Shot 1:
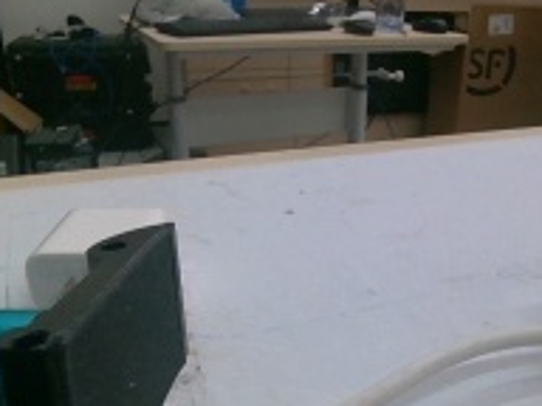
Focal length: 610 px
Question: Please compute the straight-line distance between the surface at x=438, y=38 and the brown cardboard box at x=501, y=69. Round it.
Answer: 1.2 m.

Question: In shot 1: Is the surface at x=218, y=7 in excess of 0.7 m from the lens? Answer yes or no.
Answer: Yes.

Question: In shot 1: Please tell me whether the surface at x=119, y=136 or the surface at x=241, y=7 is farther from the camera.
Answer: The surface at x=119, y=136.

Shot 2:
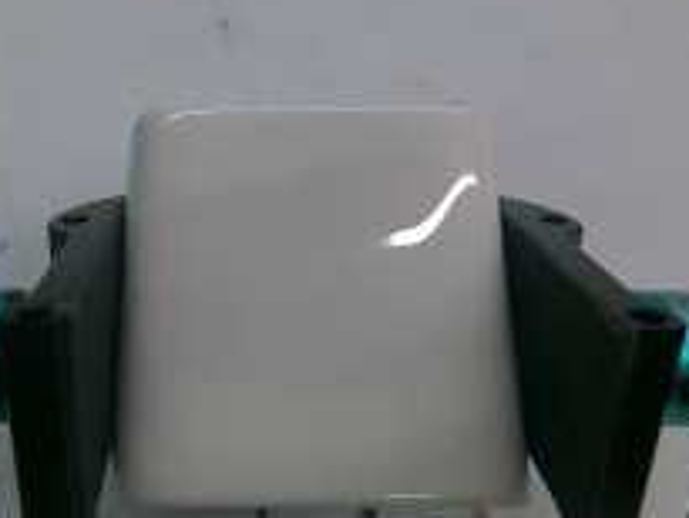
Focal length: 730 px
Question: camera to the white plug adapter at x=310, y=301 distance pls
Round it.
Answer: 0.1 m.

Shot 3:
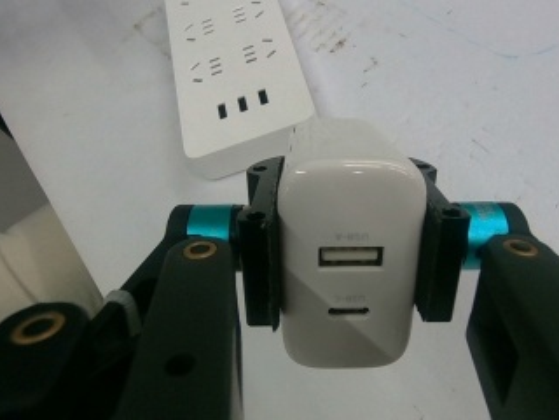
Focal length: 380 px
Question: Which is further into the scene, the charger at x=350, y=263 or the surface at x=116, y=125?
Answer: The surface at x=116, y=125.

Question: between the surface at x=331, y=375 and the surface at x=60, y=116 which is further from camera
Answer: The surface at x=60, y=116.

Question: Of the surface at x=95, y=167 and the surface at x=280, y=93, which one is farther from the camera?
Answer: The surface at x=95, y=167.

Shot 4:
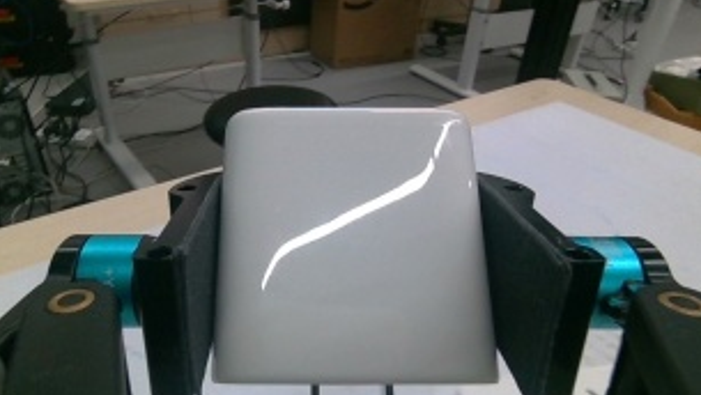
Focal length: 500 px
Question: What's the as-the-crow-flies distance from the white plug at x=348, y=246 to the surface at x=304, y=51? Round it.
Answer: 2.9 m.

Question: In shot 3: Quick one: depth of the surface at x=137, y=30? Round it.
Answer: 0.4 m.

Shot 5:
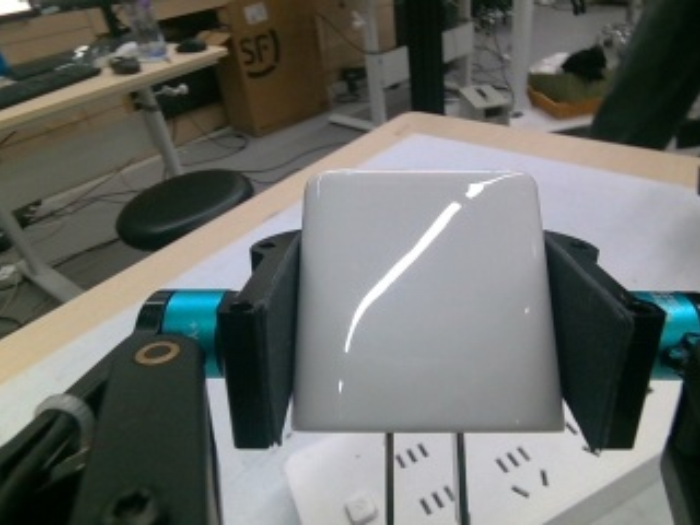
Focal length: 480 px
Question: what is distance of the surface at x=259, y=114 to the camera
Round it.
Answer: 2.6 m.

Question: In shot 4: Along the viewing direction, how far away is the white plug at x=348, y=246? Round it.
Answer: 0.1 m.

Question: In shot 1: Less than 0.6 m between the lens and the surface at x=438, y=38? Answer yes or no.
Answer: No.

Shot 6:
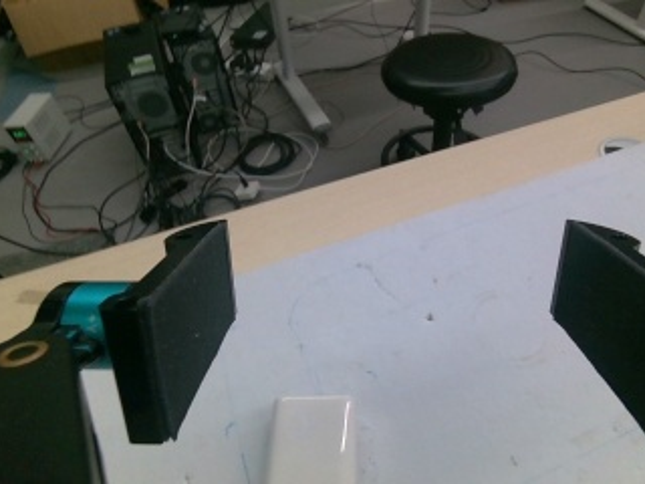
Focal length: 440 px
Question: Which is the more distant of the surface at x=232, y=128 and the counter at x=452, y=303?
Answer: The surface at x=232, y=128.

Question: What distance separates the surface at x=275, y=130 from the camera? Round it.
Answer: 1.7 m.

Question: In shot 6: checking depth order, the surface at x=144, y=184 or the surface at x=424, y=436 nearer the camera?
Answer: The surface at x=424, y=436.

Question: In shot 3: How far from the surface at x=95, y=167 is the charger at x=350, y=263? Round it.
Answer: 0.3 m.

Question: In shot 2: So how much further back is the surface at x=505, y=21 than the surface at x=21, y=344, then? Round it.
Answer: 0.1 m.

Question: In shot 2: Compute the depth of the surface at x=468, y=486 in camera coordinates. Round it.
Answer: 0.1 m.

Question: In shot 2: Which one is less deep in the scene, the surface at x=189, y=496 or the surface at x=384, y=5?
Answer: The surface at x=189, y=496.

